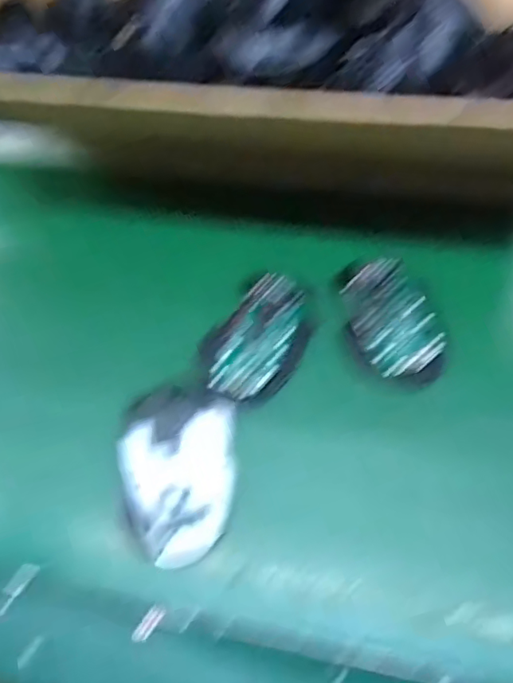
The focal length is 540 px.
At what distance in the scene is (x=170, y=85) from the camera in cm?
38.7

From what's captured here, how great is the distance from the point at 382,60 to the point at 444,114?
14.2 cm

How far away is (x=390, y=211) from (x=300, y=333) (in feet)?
0.687

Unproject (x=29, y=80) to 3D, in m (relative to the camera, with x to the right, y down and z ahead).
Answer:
(-0.172, -0.198, 0.406)

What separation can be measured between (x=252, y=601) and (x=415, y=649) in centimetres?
9.6

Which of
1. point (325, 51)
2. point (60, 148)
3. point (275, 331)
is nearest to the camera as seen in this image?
point (275, 331)

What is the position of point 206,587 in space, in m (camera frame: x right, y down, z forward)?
(-0.029, 0.141, 0.307)

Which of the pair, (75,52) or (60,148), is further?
(60,148)

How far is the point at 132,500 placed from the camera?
0.320 m

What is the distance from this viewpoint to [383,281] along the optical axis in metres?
0.416

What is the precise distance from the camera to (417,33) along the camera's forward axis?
17.94 inches

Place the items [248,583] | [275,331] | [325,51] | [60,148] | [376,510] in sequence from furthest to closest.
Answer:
[60,148] > [325,51] > [275,331] > [376,510] > [248,583]

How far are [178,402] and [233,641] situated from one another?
14.7 cm

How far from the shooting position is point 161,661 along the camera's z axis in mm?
292

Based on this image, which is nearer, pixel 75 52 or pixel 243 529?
pixel 243 529

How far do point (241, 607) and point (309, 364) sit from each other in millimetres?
166

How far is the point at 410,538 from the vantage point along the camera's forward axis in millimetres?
334

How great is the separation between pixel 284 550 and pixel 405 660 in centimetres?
8.7

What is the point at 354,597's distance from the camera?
313mm

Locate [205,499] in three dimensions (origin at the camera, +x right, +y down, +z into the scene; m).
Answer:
(-0.031, 0.097, 0.328)

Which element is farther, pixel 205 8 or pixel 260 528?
pixel 205 8

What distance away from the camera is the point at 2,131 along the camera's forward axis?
0.627 metres

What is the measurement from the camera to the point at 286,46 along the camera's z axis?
0.457m
